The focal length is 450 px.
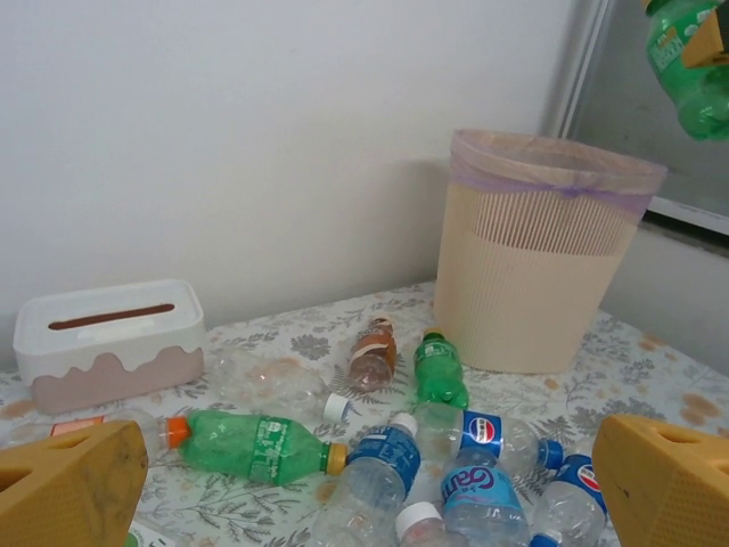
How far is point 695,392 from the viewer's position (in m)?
0.657

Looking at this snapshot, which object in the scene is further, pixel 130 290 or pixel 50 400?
pixel 130 290

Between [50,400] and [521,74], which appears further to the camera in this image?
[521,74]

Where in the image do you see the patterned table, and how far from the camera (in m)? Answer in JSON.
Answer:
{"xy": [638, 354], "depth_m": 0.734}

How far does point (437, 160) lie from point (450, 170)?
0.245 meters

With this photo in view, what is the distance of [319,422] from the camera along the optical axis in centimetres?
51.5

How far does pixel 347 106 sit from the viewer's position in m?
0.696

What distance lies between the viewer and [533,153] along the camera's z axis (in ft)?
2.354

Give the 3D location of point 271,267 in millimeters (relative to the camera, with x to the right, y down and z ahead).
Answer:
(-146, -11, 746)

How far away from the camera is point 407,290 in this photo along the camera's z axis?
2.787ft

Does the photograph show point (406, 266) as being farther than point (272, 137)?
Yes

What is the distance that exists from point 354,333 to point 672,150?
0.677 m

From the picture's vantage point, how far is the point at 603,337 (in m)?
0.771

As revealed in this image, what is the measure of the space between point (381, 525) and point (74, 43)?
0.585m

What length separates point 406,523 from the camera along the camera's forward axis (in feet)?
1.238

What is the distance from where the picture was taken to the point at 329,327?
0.707 m

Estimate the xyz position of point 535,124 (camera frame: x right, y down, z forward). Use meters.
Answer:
(0.375, -0.317, 0.949)

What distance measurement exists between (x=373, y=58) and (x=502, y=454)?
0.577 m
